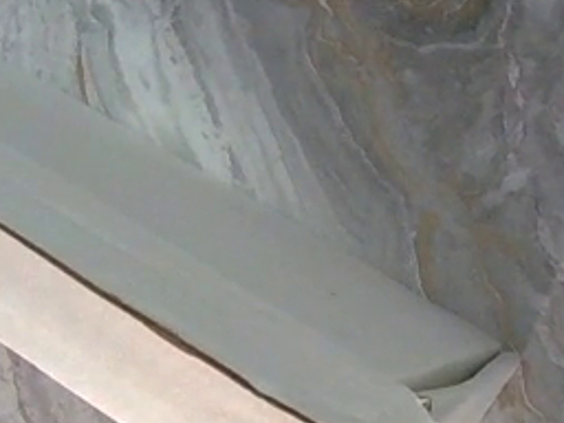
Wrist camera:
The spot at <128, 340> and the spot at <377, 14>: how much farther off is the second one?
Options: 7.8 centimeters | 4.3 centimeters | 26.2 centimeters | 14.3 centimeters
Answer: 14.3 centimeters
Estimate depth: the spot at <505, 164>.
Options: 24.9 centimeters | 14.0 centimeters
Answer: 24.9 centimeters
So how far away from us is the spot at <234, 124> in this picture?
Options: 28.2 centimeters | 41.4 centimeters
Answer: 28.2 centimeters
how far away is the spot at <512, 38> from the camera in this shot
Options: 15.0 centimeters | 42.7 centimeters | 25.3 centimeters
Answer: 25.3 centimeters
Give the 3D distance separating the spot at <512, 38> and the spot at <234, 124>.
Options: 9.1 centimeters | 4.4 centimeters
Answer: 9.1 centimeters
